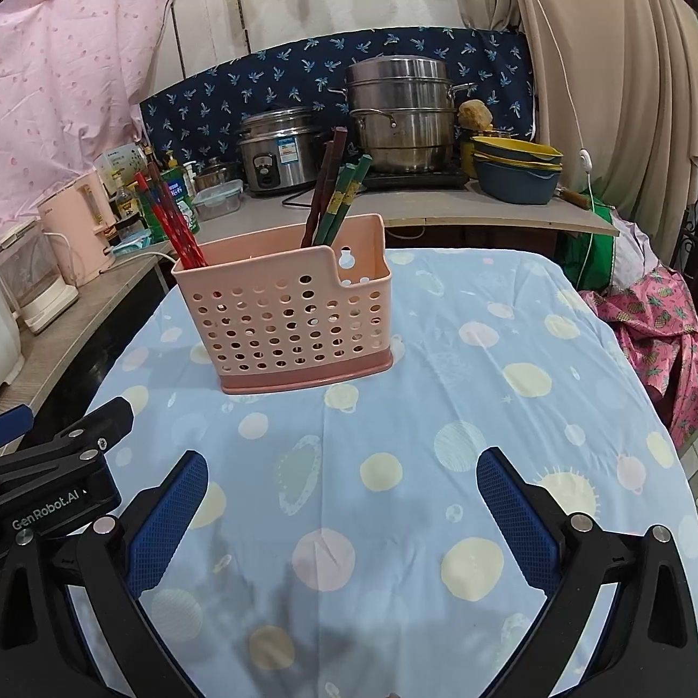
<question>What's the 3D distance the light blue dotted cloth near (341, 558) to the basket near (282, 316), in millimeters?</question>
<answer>201</answer>
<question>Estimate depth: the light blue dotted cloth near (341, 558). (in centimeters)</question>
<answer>20.9</answer>
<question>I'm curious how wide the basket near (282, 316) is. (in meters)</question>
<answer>0.179</answer>
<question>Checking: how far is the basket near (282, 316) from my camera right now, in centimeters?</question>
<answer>28.2</answer>
